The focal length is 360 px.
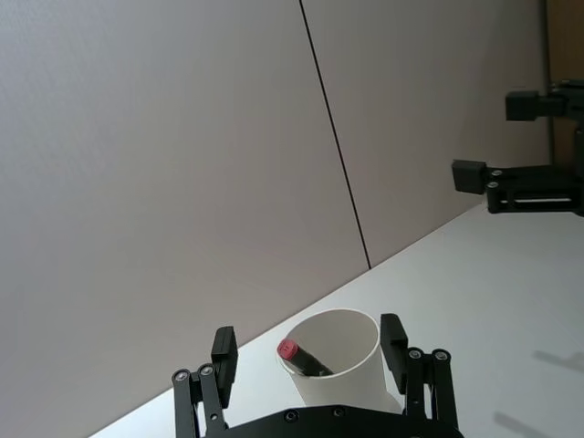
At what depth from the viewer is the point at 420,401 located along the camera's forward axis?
0.456ft

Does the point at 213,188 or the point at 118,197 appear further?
the point at 213,188

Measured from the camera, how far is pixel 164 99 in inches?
17.06

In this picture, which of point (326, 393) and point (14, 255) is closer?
point (326, 393)

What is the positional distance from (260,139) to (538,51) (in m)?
0.67

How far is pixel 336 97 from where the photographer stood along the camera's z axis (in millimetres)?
547

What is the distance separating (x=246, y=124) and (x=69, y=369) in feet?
1.22

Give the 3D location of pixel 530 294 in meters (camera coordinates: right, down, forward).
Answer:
(0.299, 0.101, 0.449)

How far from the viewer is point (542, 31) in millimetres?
754

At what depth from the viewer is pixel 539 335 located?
15.16 inches

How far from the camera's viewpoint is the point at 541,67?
2.530ft

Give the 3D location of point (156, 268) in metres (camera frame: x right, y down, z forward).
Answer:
(-0.174, 0.069, 0.455)

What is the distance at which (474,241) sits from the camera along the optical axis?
1.987 ft

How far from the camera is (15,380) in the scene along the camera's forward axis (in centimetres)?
39.3

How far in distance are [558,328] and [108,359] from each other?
0.52 meters

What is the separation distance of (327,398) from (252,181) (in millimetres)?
306

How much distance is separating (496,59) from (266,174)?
54.0 cm

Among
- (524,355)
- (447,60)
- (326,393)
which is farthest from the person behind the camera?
(447,60)

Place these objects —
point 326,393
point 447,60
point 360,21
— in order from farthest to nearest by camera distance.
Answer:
point 447,60
point 360,21
point 326,393

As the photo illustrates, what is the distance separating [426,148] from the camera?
648 millimetres

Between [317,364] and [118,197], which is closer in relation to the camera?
[317,364]

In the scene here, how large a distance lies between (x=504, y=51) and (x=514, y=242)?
399 millimetres

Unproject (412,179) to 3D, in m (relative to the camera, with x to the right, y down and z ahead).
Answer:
(0.214, -0.062, 0.643)
